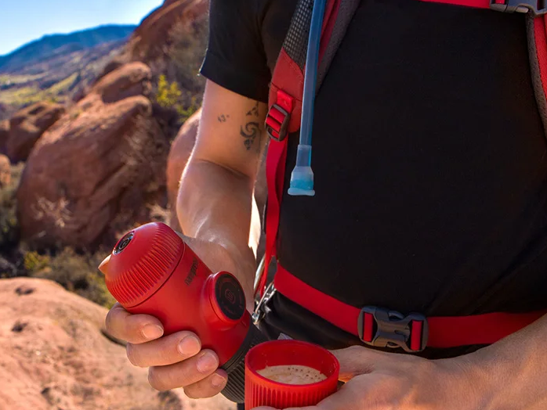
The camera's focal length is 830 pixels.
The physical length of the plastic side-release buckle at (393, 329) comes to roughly 6 centimeters.
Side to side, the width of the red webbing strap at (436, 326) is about 2 centimeters.
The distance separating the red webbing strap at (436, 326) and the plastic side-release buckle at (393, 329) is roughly 4 centimeters.
